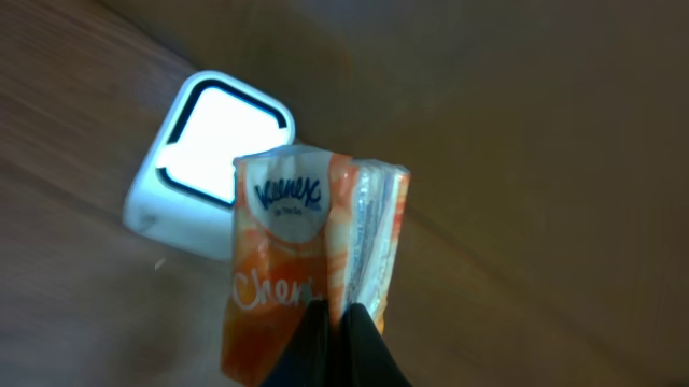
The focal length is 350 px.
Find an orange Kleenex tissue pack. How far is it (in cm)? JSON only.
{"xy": [319, 199], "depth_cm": 9.5}
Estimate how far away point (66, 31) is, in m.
0.30
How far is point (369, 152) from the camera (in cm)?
36.6
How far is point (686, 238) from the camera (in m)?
0.29
